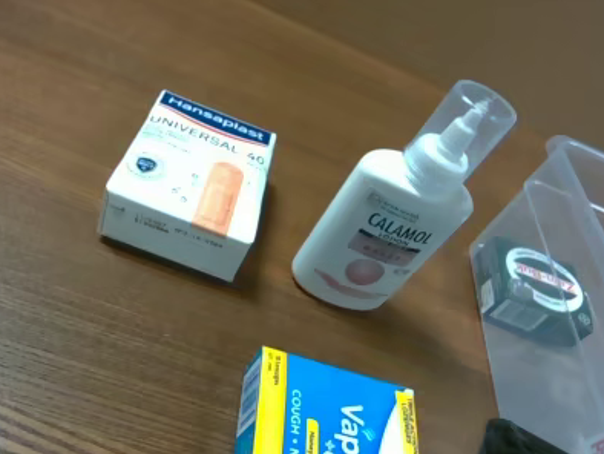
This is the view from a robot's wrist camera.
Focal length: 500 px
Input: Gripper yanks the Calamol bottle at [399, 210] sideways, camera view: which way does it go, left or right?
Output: left
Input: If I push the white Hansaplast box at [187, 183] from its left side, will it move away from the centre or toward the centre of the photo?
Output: toward the centre
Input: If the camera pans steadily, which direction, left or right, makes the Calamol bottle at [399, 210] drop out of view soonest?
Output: left
